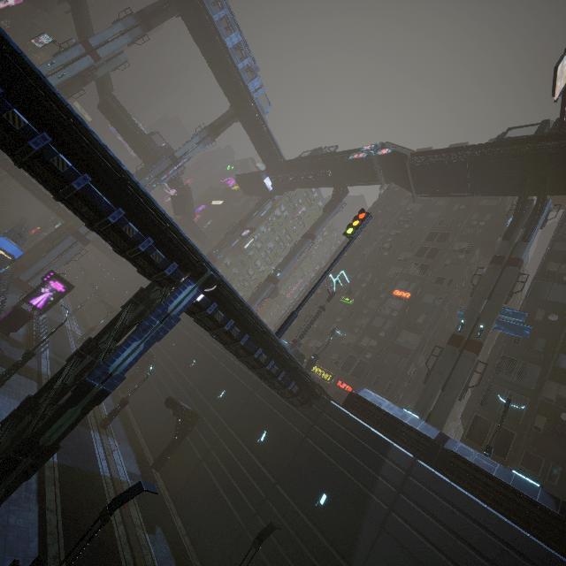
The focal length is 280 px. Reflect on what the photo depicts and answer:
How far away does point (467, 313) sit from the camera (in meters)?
23.3

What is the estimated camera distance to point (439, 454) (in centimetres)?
1502

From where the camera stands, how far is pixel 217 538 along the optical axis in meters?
17.2

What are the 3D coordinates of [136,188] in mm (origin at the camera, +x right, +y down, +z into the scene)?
(-5232, -3367, 10117)

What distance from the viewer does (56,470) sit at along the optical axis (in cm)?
1477

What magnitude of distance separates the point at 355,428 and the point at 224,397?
463 inches

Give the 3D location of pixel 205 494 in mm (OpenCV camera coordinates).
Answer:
(-5281, 14454, 19312)

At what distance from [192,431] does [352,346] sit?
18605 mm

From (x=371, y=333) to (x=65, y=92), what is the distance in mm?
56514

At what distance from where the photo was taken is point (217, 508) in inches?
714

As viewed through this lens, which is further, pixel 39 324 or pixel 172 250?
pixel 39 324

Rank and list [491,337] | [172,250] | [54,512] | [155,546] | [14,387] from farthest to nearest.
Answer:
[491,337] > [14,387] > [155,546] > [54,512] > [172,250]

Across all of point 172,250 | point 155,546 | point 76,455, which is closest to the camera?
point 172,250

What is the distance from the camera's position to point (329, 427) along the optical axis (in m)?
18.1

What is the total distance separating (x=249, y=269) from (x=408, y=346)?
1887 inches

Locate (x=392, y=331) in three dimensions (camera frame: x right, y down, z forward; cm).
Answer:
(1235, 545, 3200)

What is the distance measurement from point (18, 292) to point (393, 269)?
160 feet

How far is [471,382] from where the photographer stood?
4603 centimetres

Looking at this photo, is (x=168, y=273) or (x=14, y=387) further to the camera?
(x=14, y=387)

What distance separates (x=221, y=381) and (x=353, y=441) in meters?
13.1

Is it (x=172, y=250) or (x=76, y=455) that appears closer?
(x=172, y=250)

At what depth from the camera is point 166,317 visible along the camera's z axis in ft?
38.5

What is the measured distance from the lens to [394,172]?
36.4 m
